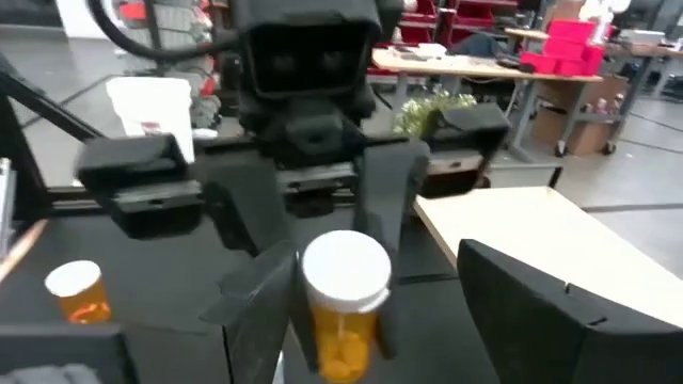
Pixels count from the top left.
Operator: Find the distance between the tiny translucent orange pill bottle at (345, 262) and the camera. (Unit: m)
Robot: 0.106 meters
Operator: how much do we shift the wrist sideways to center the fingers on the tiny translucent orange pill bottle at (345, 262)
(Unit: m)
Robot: left: 0.010 meters
